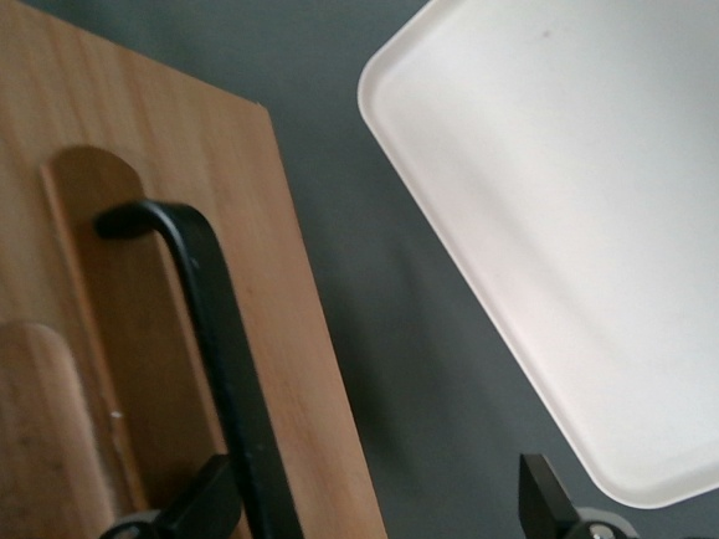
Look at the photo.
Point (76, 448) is 0.279 m above the table.
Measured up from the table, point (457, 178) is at 0.000 m.
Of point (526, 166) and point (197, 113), point (197, 113) is higher.
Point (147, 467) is 0.268 m above the table.
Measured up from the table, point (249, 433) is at 0.258 m.
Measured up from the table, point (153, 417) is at 0.261 m.
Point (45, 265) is 0.274 m above the table.
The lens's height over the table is 0.355 m.
